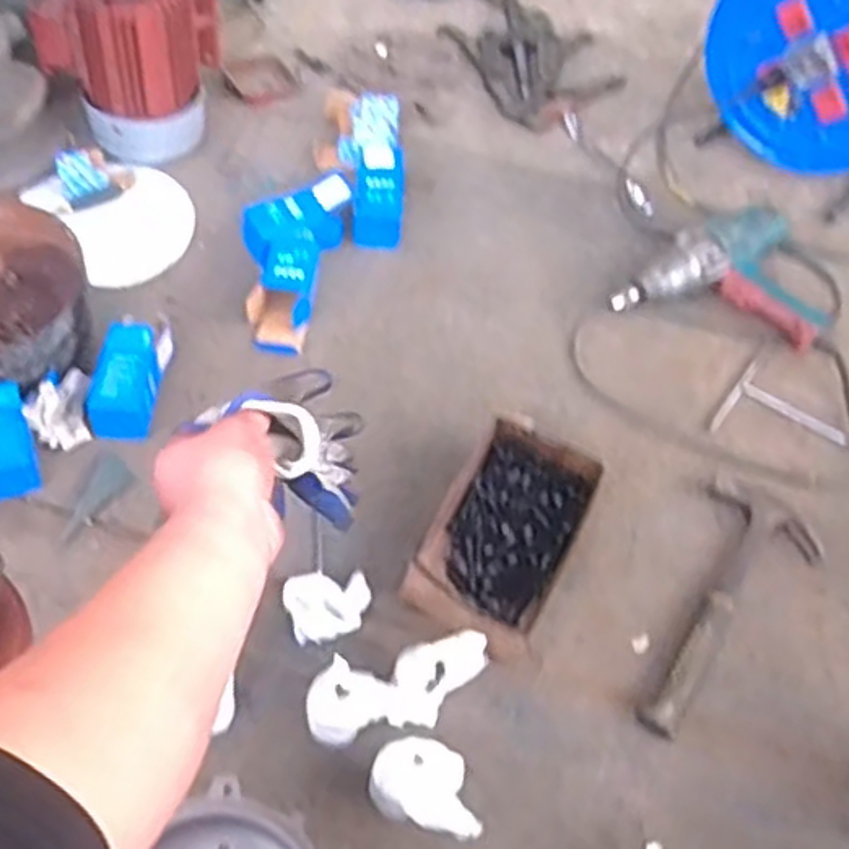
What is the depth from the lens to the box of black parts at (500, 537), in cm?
100.6
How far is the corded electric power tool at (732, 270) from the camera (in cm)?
120.6
